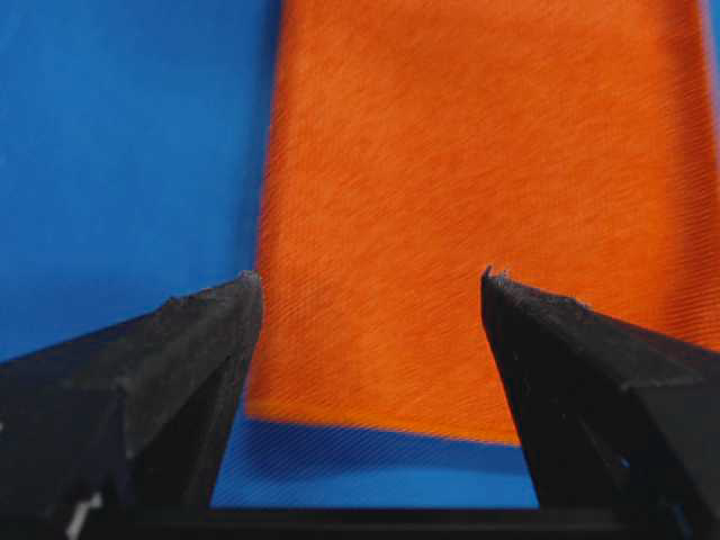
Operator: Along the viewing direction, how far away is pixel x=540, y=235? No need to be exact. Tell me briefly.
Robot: Pixel x=540, y=235 has a depth from the camera of 23 cm.
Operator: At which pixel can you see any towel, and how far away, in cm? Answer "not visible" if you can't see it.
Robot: x=473, y=169, 23 cm
